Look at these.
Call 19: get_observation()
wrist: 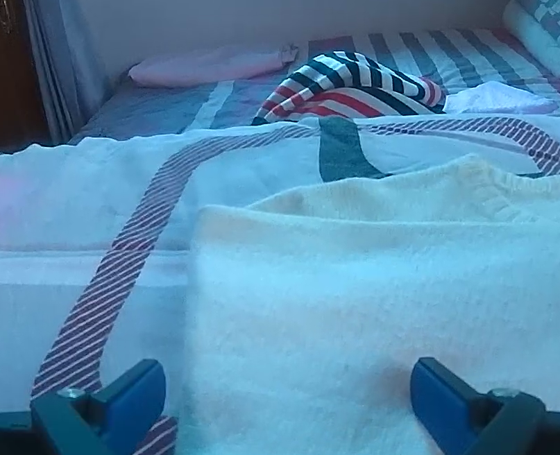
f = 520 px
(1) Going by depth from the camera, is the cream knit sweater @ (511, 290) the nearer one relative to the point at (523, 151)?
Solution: yep
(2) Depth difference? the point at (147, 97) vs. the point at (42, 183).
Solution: 1092 mm
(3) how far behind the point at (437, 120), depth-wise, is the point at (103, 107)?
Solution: 1109 mm
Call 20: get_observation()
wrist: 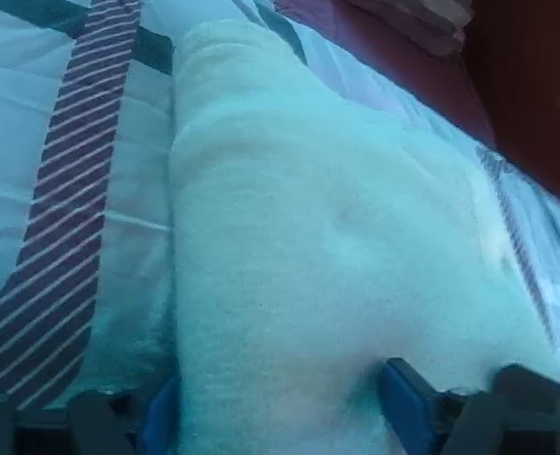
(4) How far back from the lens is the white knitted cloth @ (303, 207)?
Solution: 163 mm
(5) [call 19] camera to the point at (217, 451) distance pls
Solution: 152 mm
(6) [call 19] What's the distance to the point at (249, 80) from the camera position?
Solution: 1412 mm
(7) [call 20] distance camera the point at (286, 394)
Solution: 131 mm
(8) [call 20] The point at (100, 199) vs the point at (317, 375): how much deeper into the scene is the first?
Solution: 21 mm
